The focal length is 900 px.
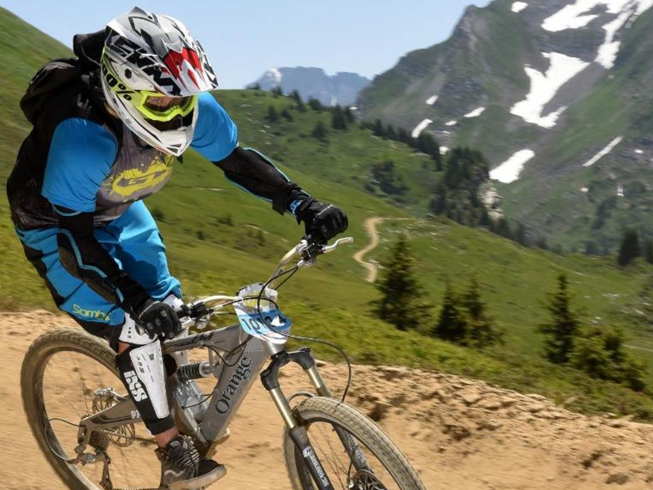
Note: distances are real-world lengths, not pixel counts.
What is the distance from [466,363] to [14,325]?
28.9 ft

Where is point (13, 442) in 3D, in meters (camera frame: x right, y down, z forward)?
(-3.29, 2.12, 9.98)

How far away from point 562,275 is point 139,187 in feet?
149

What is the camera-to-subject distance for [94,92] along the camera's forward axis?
267 inches

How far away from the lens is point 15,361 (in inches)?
478

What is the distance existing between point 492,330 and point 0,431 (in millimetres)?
31138

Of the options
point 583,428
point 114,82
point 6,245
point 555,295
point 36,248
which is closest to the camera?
point 114,82

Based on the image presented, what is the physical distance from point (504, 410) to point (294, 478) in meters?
4.50

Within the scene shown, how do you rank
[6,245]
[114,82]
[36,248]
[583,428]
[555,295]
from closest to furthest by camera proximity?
[114,82] → [36,248] → [583,428] → [6,245] → [555,295]

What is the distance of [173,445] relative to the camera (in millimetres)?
7474

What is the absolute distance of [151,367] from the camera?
7.39m

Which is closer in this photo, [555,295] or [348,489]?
[348,489]

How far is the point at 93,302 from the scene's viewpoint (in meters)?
7.88

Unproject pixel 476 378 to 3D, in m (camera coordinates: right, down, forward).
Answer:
(2.32, 2.07, 13.67)

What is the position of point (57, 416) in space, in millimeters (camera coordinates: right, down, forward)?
(-2614, 1698, 9186)

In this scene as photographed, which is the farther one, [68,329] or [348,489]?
[68,329]

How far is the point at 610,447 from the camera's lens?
9765 millimetres

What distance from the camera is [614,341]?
4468cm

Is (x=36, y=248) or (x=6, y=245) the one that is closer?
(x=36, y=248)

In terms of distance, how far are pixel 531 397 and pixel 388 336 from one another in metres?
11.1

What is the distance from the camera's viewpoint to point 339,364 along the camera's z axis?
13271 millimetres

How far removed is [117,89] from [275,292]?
1.85 metres

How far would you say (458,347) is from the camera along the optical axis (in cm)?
2389
